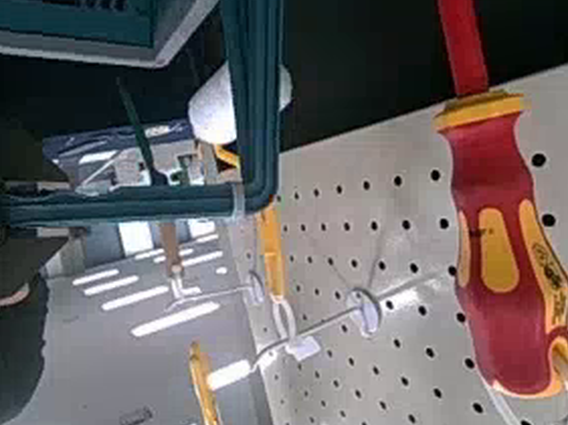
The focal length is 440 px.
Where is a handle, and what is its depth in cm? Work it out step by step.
Location: (514, 286)
Edges: (463, 100), (542, 395)
Size in the image = √((542 − 463)² + (395 − 100)²) = 305 px
True size ≈ 9.3 cm
Depth = focal length × true size / size in the image = 440 × 9.3 / 305 = 13.4 cm
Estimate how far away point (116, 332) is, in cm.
359.1
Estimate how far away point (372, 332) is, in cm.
32.8
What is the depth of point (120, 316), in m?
3.695
